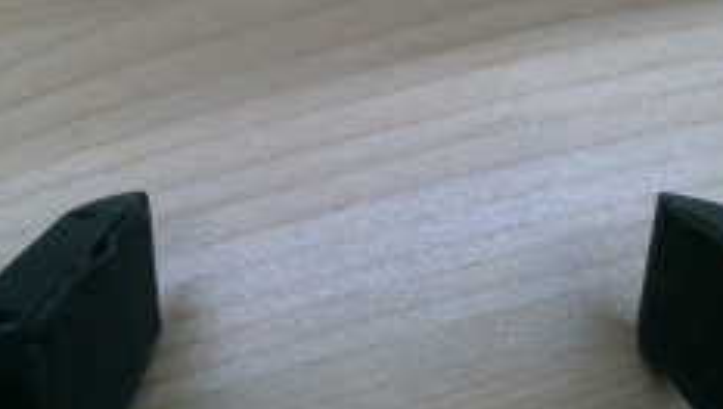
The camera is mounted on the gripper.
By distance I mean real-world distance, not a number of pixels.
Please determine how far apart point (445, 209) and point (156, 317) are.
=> 5.0 centimetres.
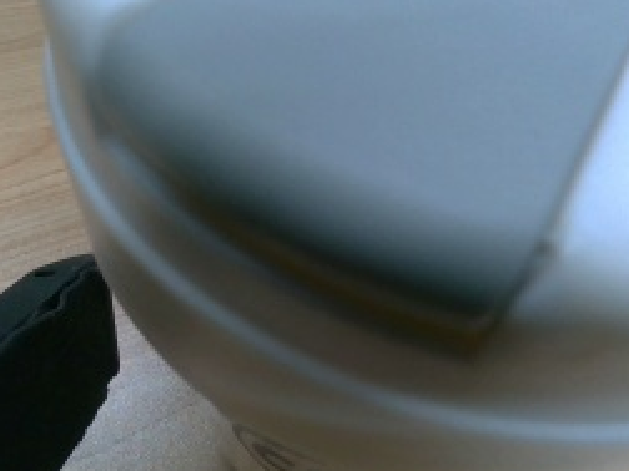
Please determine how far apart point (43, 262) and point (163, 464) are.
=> 6.6 centimetres.
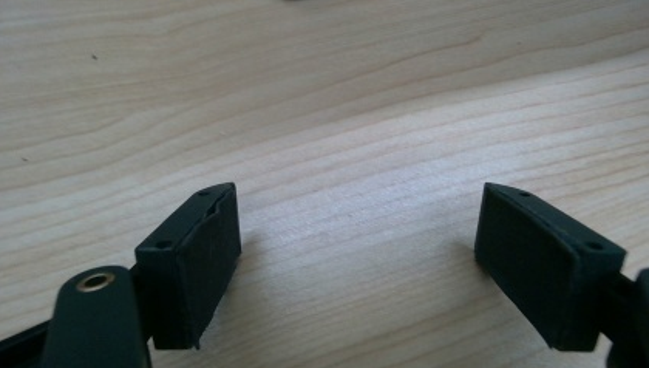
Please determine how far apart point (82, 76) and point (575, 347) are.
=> 19.1 centimetres.
